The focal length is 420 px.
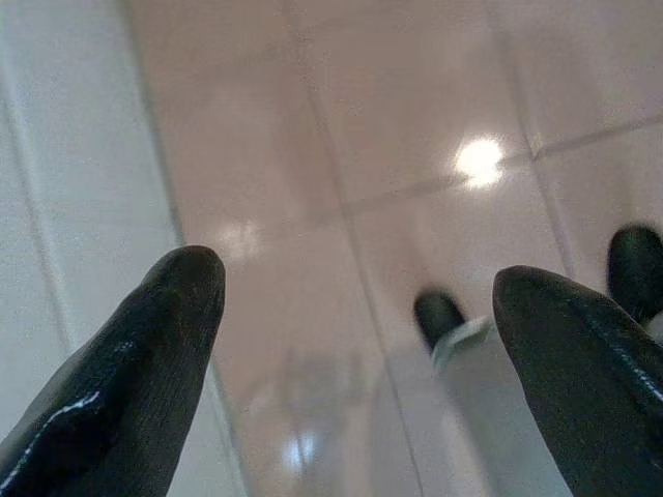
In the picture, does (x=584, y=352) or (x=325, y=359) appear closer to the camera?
(x=584, y=352)

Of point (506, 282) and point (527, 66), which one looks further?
point (527, 66)

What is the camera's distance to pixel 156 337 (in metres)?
0.066

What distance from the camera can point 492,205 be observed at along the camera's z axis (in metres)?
0.627

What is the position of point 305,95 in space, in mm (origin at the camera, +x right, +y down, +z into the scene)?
(-52, -245, 686)

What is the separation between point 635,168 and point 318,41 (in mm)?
510

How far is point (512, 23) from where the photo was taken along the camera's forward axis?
0.619 m

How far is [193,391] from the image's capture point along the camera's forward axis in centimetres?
8.4

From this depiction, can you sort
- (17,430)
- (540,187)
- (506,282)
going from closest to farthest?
(17,430)
(506,282)
(540,187)

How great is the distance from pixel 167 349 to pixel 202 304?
18mm

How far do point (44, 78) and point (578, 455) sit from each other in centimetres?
67.6

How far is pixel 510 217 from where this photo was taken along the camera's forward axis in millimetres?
623

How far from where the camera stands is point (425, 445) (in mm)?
648

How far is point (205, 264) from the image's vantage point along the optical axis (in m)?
0.092

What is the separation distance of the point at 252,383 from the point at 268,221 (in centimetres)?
27.7

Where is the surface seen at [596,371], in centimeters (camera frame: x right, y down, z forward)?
(4.1, 2.0, 6.7)

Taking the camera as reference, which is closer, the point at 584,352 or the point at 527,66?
the point at 584,352

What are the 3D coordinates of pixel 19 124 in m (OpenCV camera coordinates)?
(-0.369, -0.140, 0.484)

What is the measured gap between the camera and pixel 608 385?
64 mm

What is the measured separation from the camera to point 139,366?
0.201ft

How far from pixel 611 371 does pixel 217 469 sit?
738 millimetres

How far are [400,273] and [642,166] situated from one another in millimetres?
372

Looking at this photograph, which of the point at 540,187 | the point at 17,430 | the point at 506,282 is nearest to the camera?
the point at 17,430
